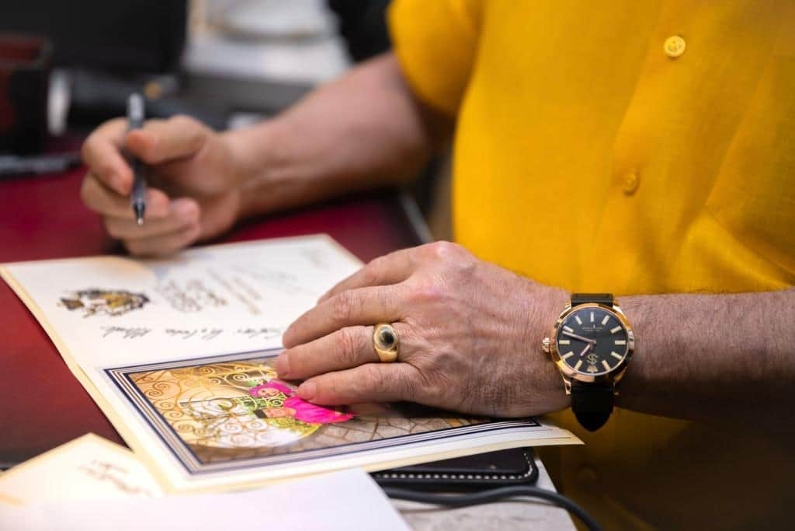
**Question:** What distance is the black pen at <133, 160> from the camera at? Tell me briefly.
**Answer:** Maybe 88.1 cm.

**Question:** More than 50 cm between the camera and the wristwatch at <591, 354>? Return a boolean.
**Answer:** True

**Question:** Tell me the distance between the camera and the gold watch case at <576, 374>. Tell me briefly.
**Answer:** About 70.1 cm.

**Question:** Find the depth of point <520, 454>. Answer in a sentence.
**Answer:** It's 67.8 cm away.

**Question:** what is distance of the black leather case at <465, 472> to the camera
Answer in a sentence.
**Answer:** It's about 65.7 cm away.

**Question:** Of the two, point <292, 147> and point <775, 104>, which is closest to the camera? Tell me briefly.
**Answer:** Point <775, 104>, it seems.

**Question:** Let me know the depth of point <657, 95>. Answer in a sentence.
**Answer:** I'd say 80.3 cm.

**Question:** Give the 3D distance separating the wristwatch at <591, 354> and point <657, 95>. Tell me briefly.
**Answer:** About 19.0 cm apart.

